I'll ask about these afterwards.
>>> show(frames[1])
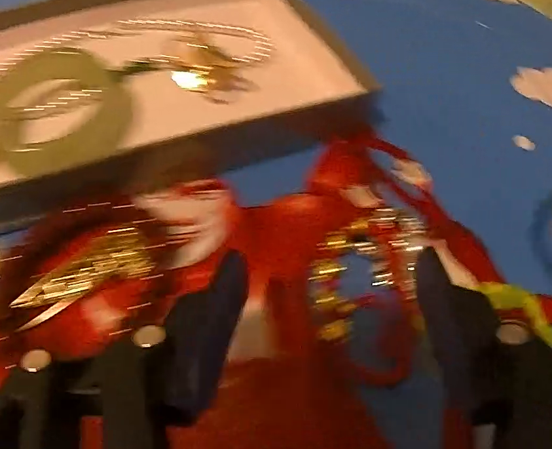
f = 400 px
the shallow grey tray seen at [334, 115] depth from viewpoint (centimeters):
20
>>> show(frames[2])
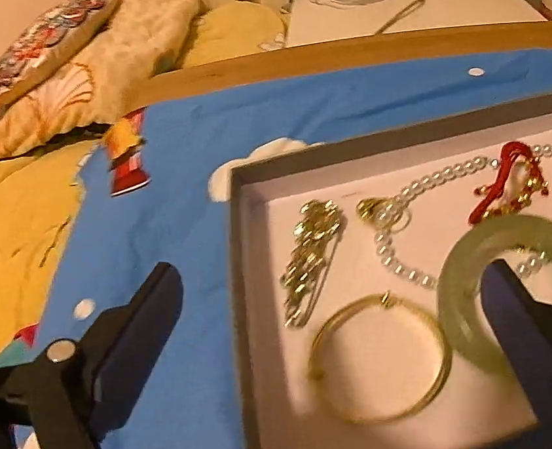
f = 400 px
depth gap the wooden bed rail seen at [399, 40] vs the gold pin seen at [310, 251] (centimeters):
13
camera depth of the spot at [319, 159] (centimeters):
23
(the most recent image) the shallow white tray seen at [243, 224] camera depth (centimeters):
22
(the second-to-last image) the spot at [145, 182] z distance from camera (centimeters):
17
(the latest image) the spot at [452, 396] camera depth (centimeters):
15
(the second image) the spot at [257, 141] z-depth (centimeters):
28
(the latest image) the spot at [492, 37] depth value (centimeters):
31
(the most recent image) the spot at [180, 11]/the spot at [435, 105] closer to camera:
spot at [435, 105]
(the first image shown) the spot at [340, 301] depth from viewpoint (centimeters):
16
